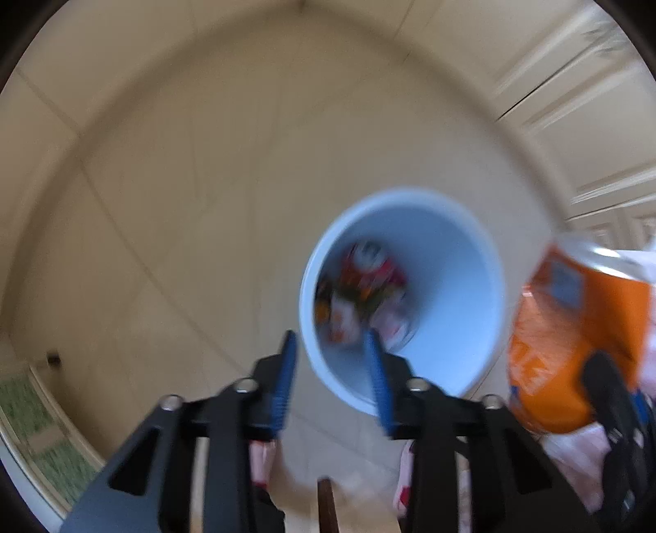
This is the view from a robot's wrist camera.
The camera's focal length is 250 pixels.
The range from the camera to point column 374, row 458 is 50.3cm.
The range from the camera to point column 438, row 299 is 38.8cm.
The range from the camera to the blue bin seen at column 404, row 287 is 48.8cm.
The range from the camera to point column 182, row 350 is 45.4cm.
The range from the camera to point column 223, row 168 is 49.4cm.
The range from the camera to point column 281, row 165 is 51.5cm.
